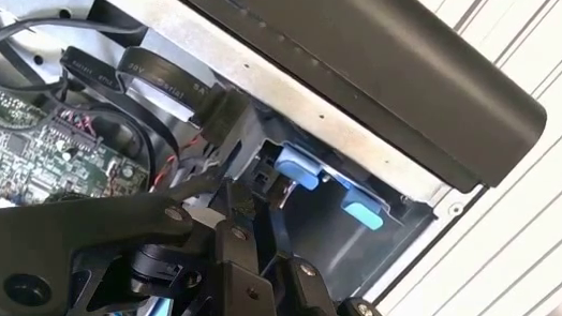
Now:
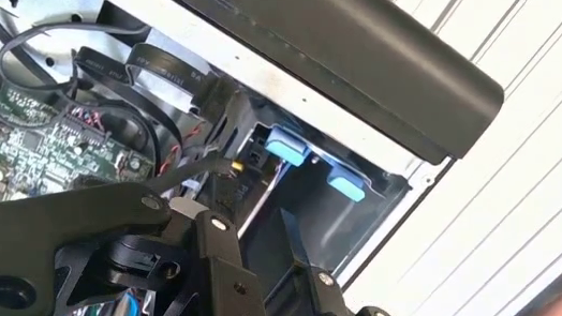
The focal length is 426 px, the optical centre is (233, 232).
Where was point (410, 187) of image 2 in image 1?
[435, 217]
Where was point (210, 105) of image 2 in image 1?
[216, 125]
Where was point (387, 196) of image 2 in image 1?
[406, 223]
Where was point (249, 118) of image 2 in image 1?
[255, 132]
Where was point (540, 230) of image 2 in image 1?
[550, 251]
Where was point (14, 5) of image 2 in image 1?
out of view
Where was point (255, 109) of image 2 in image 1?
[262, 122]
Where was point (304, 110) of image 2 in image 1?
[320, 128]
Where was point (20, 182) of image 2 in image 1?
[4, 188]
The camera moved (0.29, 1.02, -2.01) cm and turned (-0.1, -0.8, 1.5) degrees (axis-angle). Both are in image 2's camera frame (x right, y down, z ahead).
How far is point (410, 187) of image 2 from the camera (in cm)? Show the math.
In image 1: (435, 217)
Lens distortion: small
Corrected for the turn = (435, 217) rotated by (0.1, 0.8, -1.5) degrees = (442, 211)
Shift in x = 442 - 410 = 32 px
Pixels from centre = 442 - 233 = 209 px
Depth = (focal length * move right - pixels from centre * move ahead) / shift = (426 * 0.29 - 209 * (-2.01)) / 32 = (123.54 - (-420.09)) / 32 = 543.63 / 32 = 17.0 cm
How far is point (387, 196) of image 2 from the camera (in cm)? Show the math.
In image 1: (406, 223)
Lens distortion: small
Corrected for the turn = (406, 223) rotated by (0.1, 0.8, -1.5) degrees = (413, 218)
Shift in x = 413 - 387 = 26 px
Pixels from centre = 413 - 233 = 180 px
Depth = (focal length * move right - pixels from centre * move ahead) / shift = (426 * 0.29 - 180 * (-2.01)) / 26 = (123.54 - (-361.8)) / 26 = 485.34 / 26 = 18.7 cm
